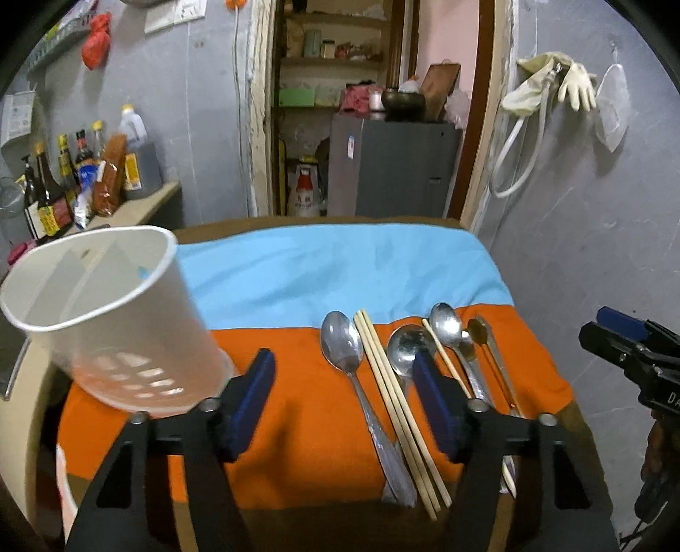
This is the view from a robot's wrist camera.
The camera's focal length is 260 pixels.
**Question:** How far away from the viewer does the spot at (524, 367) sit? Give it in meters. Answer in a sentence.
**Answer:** The camera is 0.207 meters from the spot at (524, 367).

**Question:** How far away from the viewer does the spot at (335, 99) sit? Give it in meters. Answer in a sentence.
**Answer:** The camera is 1.476 meters from the spot at (335, 99).

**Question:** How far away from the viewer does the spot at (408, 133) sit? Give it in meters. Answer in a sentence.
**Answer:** The camera is 0.926 meters from the spot at (408, 133).

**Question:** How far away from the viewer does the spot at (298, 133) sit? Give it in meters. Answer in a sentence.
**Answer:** The camera is 1.589 meters from the spot at (298, 133).

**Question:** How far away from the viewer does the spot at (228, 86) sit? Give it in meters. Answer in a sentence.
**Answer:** The camera is 0.444 meters from the spot at (228, 86).

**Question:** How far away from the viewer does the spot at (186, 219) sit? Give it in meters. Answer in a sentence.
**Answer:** The camera is 0.640 meters from the spot at (186, 219).

